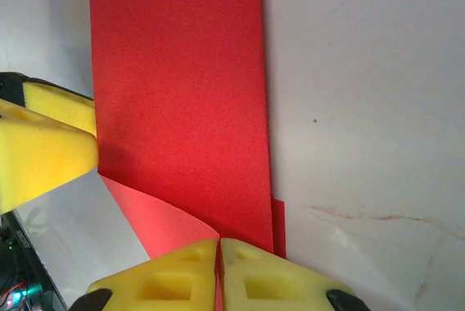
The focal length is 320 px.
In its own frame, the gripper should go toward the paper located at <183, 90> by 0.6 inches to the left and 1.1 inches up.
Looking down the gripper's axis, the fingertips are behind the paper located at <183, 90> by 2.7 inches.
